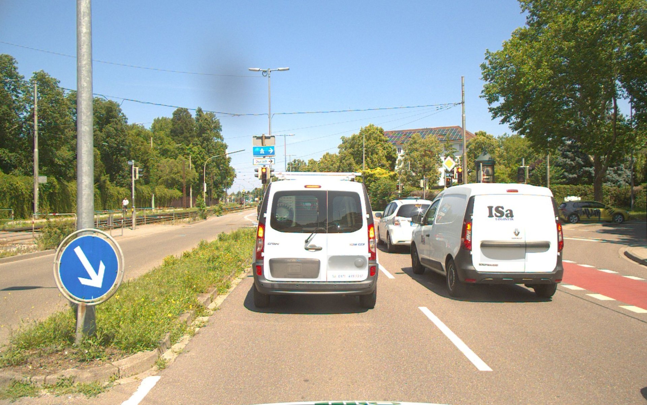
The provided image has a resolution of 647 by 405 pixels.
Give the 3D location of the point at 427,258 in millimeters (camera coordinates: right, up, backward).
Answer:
(1924, -1104, -10653)

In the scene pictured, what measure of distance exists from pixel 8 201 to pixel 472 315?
136ft

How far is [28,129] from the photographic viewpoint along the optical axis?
45245 mm

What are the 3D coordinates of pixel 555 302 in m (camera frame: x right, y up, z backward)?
(3.47, -1.51, -8.35)

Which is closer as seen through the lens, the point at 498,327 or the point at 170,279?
the point at 498,327

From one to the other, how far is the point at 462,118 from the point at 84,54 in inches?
1607

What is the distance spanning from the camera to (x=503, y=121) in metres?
48.3

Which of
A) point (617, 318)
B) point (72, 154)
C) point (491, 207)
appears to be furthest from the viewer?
point (72, 154)

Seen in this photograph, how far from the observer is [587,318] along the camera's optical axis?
7211 millimetres

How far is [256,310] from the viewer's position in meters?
7.47

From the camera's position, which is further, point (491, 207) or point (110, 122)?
point (110, 122)

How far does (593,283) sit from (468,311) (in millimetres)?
4000

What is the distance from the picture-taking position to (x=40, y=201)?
4469 centimetres

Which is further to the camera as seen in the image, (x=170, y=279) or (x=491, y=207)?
(x=170, y=279)

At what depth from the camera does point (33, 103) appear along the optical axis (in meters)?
45.8

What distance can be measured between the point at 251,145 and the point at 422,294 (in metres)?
21.1

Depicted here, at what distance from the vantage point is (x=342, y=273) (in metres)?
7.23

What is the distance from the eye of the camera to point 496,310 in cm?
770

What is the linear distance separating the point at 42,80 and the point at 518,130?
135 ft

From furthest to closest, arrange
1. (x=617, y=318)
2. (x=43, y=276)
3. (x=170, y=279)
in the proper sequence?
(x=43, y=276)
(x=170, y=279)
(x=617, y=318)

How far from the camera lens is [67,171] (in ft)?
180

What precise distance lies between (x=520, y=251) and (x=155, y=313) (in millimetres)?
5403

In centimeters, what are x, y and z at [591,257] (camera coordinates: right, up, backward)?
(739, -155, -1529)
